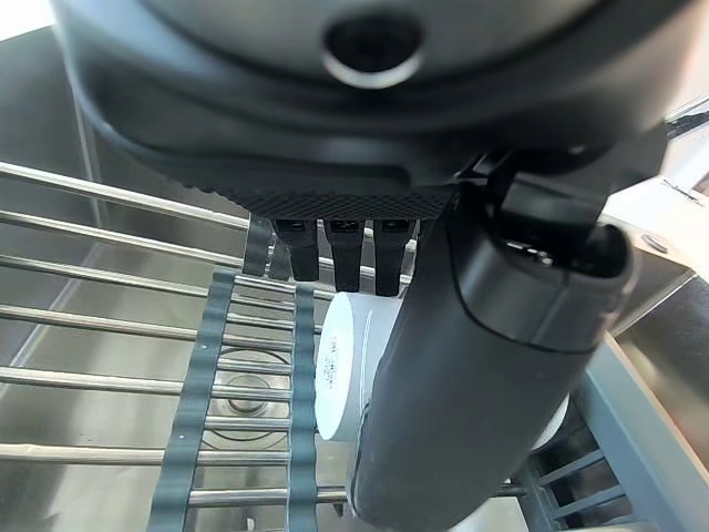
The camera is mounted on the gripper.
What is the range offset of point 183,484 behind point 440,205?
Point 183,484 sits 74 mm further back.
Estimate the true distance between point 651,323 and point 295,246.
Approximately 530 mm.
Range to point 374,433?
79 mm from the camera.
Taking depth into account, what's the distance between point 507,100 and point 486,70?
It comes to 4 mm.
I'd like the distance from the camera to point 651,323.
Somewhere near 461 mm.
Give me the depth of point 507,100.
That's 43 mm.
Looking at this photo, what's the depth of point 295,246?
Somewhere near 141 mm.
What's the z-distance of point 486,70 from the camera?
Depth: 41 mm.
